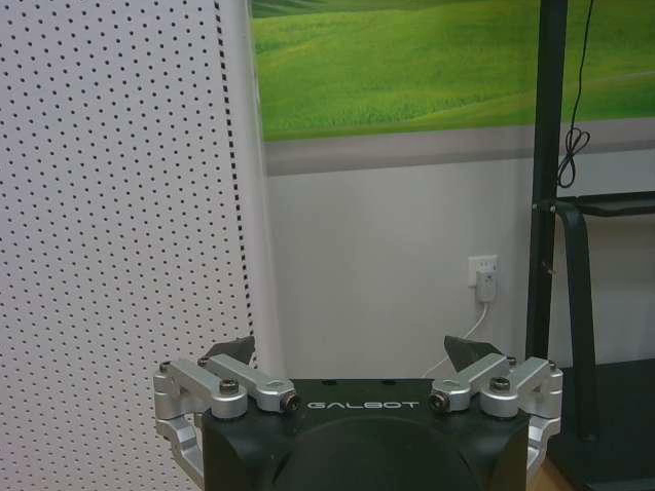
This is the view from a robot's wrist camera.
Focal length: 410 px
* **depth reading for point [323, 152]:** 102.1 cm
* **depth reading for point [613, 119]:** 107.0 cm
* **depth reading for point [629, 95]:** 106.0 cm
